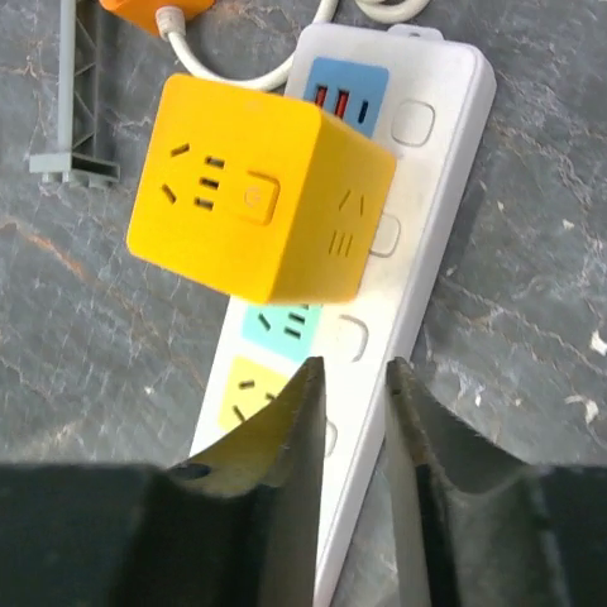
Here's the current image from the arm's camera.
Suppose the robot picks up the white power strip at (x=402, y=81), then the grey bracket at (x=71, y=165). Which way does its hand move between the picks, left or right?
Left
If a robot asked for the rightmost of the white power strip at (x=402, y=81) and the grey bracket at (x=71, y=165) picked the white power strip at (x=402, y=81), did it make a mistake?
No
